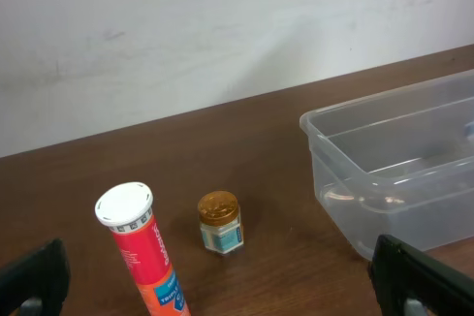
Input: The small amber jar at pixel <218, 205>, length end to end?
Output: 6.1 cm
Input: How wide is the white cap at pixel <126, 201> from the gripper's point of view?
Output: 3.1 cm
